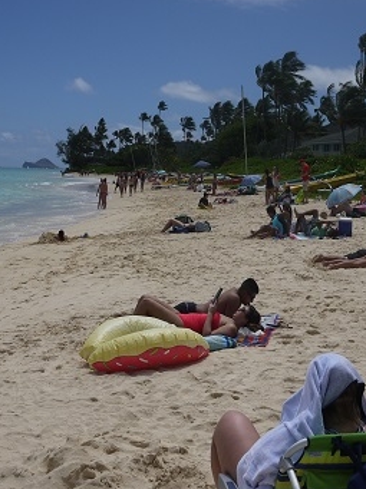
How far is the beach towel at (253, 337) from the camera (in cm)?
631.6
